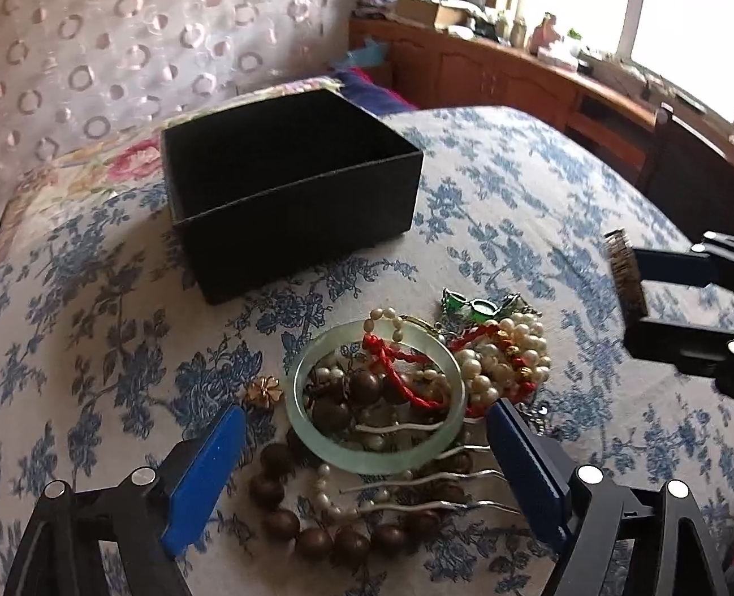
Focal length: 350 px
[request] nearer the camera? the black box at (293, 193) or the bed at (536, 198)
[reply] The black box
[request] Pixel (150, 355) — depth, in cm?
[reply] 15 cm
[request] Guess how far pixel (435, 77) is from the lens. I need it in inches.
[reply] 57 in
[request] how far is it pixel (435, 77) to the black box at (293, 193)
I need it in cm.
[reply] 172 cm
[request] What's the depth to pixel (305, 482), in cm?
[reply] 12 cm
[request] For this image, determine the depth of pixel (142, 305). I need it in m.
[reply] 0.17 m
